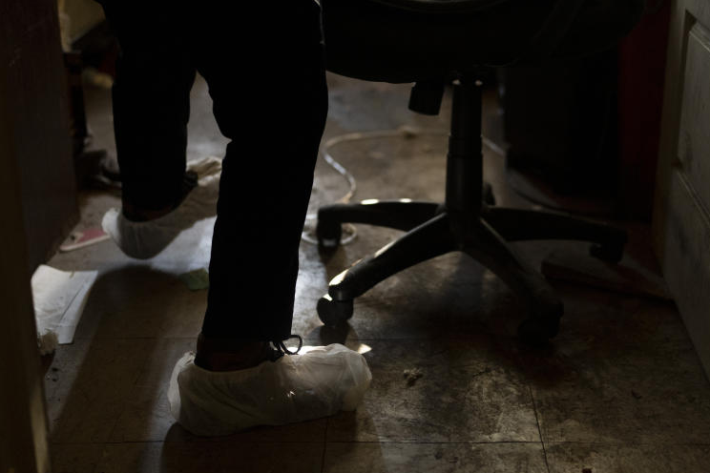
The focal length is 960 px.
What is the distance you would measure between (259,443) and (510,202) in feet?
3.44

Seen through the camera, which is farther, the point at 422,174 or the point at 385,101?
the point at 385,101

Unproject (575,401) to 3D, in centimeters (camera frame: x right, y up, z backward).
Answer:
(31, -23, -134)

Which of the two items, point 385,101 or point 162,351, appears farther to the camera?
point 385,101

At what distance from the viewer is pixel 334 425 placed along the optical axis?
4.17ft

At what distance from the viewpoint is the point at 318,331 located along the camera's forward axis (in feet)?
5.05

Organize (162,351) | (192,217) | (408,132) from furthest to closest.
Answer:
(408,132) > (192,217) > (162,351)

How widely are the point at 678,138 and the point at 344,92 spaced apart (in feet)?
5.03

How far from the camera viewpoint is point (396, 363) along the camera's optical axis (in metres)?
1.44

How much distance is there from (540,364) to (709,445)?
0.92ft

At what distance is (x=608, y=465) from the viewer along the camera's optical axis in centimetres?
119

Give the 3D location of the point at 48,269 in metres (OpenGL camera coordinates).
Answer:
(-0.55, -0.06, -1.72)

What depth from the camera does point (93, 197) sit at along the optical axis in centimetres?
210

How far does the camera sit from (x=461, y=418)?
4.24 ft

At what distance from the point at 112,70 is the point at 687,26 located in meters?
1.81

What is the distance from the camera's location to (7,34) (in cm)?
147

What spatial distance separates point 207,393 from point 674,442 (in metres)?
0.60

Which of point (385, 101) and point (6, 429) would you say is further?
point (385, 101)

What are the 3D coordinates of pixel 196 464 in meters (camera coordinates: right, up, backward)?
(-0.20, -0.28, -1.18)

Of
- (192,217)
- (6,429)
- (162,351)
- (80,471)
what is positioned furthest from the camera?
(192,217)

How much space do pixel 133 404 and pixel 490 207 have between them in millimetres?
757

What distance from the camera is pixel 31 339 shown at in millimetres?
856

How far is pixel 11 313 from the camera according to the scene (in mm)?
818
